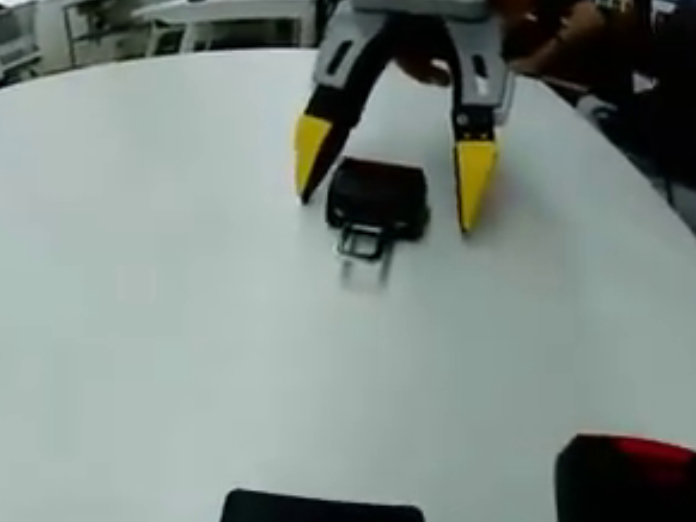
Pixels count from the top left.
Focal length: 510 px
1. What depth does the camera see pixel 178,300 at?
A. 21.7 centimetres
B. 32.7 centimetres
C. 14.4 centimetres
A.
2. Calculate the distance from pixel 29,171 to pixel 178,300.
A. 24.2 centimetres
B. 101.8 centimetres
C. 49.6 centimetres
A.
3. Give me the depth of pixel 580,262.
A. 27.6 centimetres
B. 43.0 centimetres
A.
4. What's the depth of pixel 324,156 in this frame?
A. 28.8 centimetres
B. 7.9 centimetres
C. 55.1 centimetres
D. 15.0 centimetres
A.
5. Check which of pixel 29,171 and pixel 472,75 is farther from the camera.
A. pixel 472,75
B. pixel 29,171
B.
6. How far away from the viewer does pixel 226,211 sit?
A. 28.3 centimetres
B. 56.1 centimetres
A.
7. Is pixel 498,255 less than 35 centimetres from the camera?
A. Yes
B. No
A.
